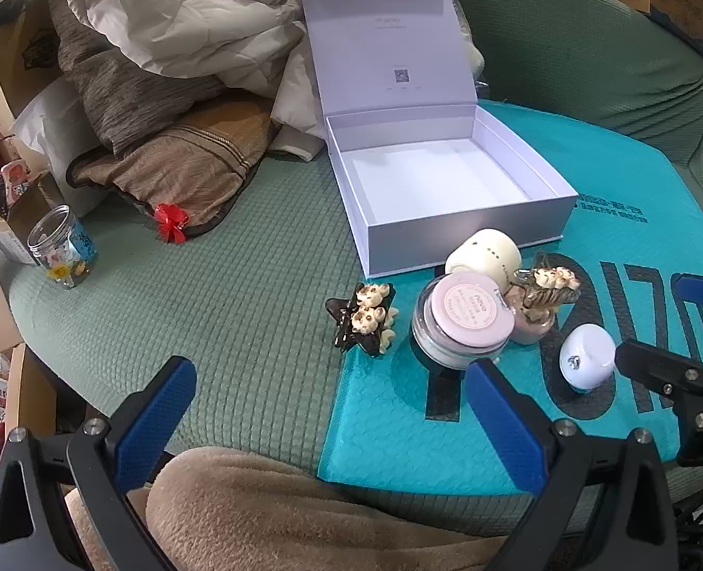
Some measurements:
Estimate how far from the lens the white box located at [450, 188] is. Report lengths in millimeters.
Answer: 342 millimeters
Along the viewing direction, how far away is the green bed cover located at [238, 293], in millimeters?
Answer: 276 millimeters
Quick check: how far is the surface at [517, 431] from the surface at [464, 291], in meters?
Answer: 0.131 meters
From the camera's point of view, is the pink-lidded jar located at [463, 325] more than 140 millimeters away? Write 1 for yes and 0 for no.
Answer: 1
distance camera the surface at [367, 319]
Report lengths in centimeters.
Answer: 20.4 centimeters
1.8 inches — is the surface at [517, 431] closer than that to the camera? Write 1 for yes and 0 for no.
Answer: 0
